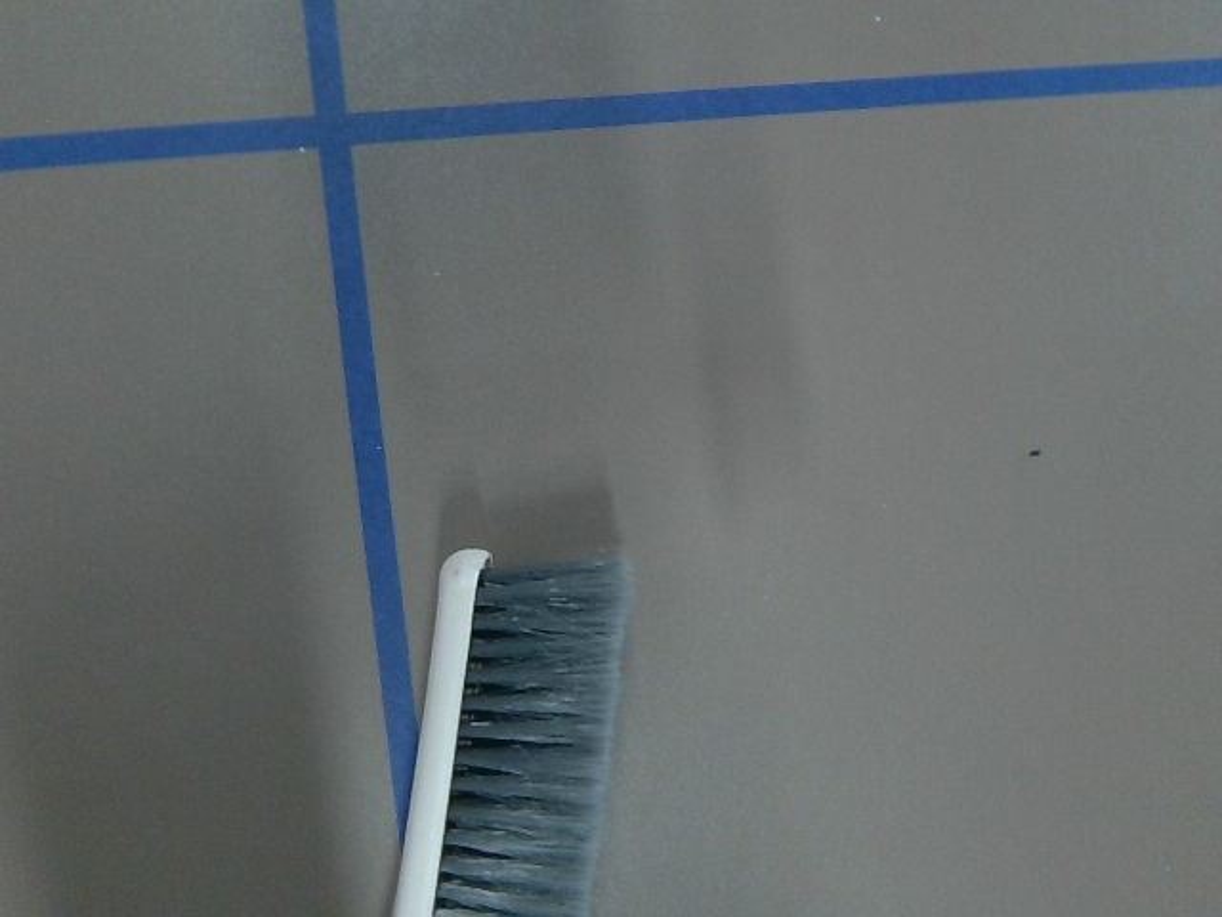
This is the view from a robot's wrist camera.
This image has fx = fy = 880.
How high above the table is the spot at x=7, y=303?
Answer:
Roughly 0 mm.
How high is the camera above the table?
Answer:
Roughly 293 mm.
